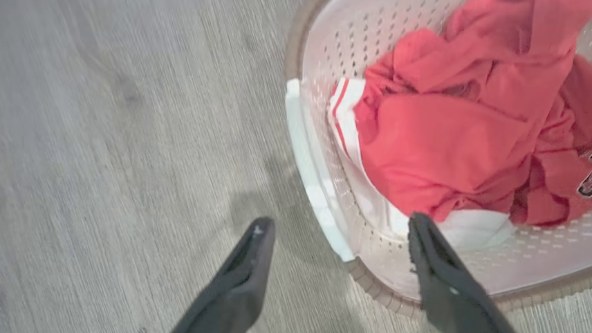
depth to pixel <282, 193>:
37.4 cm
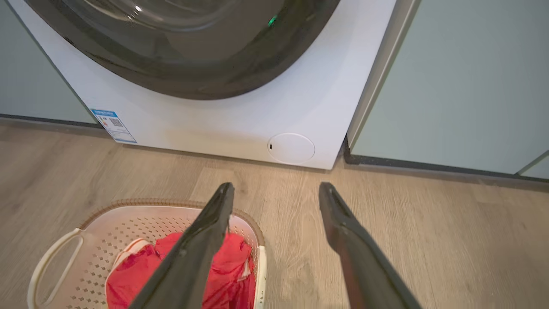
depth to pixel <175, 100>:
42.9 cm
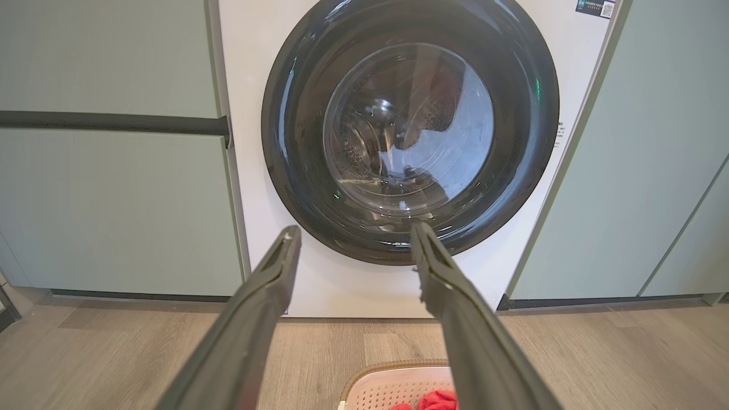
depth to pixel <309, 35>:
38.7 cm
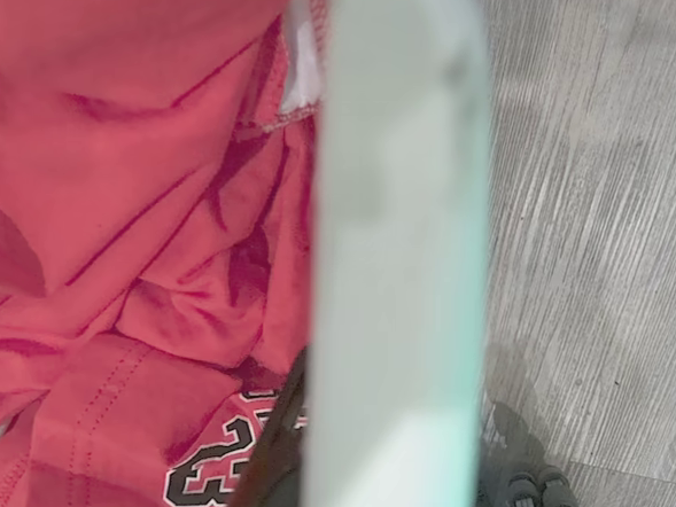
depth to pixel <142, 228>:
13.8 cm
